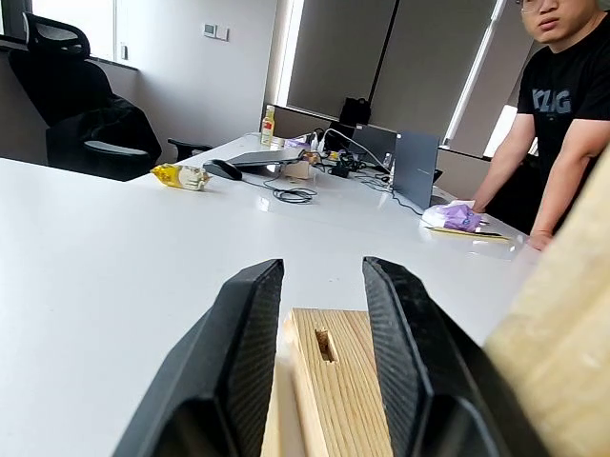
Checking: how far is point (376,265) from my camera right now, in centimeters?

9 cm.

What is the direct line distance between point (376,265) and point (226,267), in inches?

12 in.

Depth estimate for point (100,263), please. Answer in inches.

12 in.

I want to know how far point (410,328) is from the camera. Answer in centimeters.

6 cm.

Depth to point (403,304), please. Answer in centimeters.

7 cm.

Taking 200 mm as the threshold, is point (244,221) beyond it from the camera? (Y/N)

Y.

